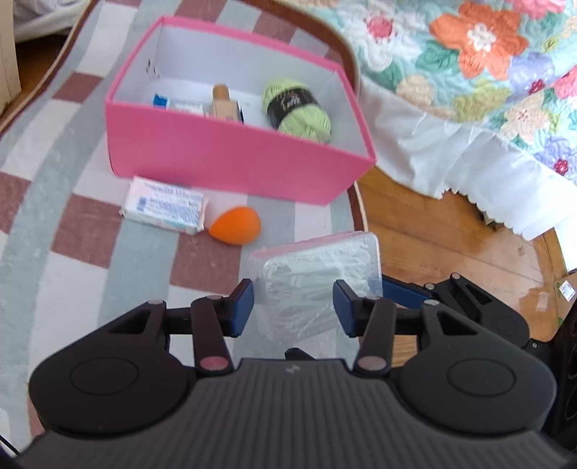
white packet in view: True
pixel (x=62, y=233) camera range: 0.199 m
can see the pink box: True
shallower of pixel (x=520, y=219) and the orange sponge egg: The orange sponge egg
